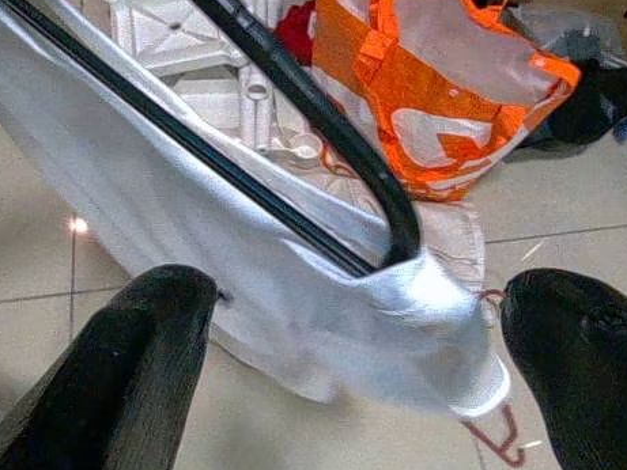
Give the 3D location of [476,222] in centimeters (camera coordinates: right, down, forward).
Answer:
(27.7, -2.2, 92.9)

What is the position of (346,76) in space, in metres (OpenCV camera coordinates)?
(0.047, -0.231, 0.800)

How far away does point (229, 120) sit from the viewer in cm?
100.8

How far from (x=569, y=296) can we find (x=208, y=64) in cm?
103.2

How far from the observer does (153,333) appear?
0.244 ft

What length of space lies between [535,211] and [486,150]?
30.5cm

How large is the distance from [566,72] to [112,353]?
2.443ft

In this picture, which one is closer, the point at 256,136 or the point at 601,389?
the point at 601,389

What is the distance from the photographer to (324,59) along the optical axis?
832 millimetres

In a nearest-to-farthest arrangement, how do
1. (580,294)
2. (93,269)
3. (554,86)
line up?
(580,294)
(554,86)
(93,269)

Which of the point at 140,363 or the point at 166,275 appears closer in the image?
the point at 140,363

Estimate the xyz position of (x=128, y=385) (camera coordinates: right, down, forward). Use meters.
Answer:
(-0.022, 0.018, 0.066)

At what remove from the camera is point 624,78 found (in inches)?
40.24

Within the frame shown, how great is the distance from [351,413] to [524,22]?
737 millimetres

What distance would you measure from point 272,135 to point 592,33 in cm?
60.9

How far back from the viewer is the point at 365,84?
2.522 feet

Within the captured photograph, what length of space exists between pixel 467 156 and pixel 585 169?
16.11 inches

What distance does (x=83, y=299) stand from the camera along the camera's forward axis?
872mm

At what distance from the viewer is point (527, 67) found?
744 mm

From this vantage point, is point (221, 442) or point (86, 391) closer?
point (86, 391)

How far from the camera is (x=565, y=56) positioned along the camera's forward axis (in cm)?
98.1

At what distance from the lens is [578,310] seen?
8.0 centimetres

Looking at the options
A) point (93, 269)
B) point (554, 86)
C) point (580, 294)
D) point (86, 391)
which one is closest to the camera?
point (86, 391)
